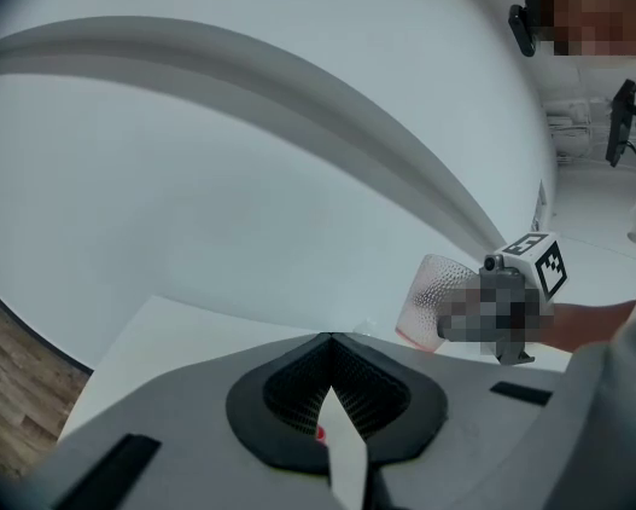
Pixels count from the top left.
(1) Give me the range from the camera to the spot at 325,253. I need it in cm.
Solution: 61.4 cm
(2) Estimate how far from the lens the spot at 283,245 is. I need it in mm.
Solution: 568 mm
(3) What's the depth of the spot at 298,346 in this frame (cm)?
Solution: 9.2 cm
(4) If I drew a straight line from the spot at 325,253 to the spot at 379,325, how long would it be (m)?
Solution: 0.466 m
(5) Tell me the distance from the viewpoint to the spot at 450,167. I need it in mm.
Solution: 482 mm
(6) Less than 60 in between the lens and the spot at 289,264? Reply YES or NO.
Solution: YES
